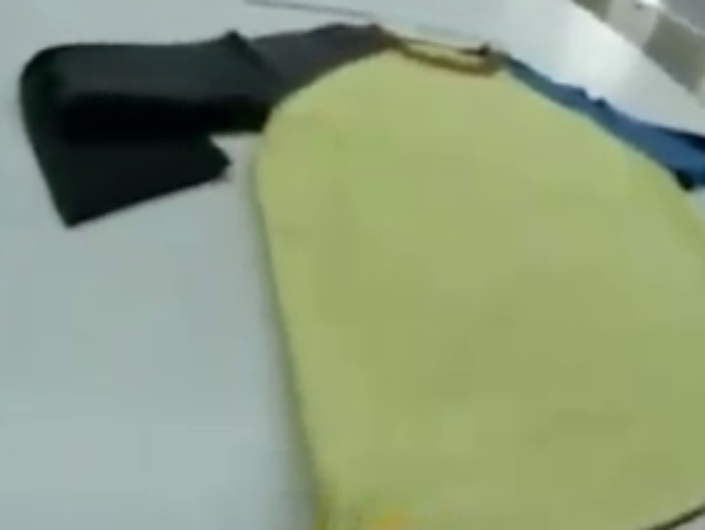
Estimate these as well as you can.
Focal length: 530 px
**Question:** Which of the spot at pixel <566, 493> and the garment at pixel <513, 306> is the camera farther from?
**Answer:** The garment at pixel <513, 306>, I'd say.

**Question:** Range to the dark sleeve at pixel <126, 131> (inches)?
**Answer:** Around 10.1 inches.

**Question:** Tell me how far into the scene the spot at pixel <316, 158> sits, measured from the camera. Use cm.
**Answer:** It's about 27.2 centimetres away.

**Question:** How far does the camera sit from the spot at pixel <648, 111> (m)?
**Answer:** Looks like 0.551 metres.

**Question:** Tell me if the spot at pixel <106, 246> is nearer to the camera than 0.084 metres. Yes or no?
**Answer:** no

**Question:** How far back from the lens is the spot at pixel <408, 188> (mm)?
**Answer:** 273 millimetres.

